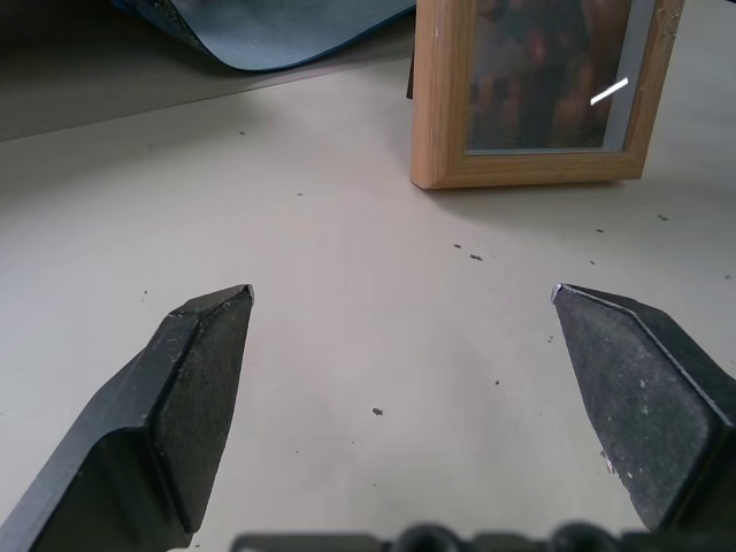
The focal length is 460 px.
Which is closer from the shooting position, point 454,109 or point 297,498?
point 297,498

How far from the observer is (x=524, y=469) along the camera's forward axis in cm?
12.7

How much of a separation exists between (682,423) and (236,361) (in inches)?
3.03

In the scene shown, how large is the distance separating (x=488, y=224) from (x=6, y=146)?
0.750 feet

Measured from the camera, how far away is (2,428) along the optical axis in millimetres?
121

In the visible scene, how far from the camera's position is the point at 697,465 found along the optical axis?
0.199 feet

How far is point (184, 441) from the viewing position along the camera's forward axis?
0.068 metres

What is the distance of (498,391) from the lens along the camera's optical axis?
0.145m

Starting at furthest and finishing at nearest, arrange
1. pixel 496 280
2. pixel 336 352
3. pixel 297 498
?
pixel 496 280 > pixel 336 352 > pixel 297 498

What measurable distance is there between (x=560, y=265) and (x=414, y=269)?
0.064 metres

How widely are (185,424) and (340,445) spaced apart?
6.5 cm

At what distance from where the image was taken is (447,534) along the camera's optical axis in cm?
6.1

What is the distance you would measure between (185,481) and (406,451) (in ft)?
0.241

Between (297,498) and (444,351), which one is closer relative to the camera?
(297,498)

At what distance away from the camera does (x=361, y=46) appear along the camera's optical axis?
0.337 meters

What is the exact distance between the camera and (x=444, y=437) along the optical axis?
13.2 cm

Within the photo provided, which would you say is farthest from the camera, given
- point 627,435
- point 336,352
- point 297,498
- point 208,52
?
point 208,52

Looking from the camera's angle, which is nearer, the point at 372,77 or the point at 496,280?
the point at 496,280

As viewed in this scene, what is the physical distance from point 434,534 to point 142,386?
45mm

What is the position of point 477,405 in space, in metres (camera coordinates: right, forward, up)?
(0.034, 0.141, -0.040)

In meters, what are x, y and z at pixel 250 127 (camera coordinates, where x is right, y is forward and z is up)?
(-0.064, 0.246, 0.082)

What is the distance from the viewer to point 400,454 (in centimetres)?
12.7

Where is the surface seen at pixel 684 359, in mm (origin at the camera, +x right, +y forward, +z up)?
(47, 67, -12)
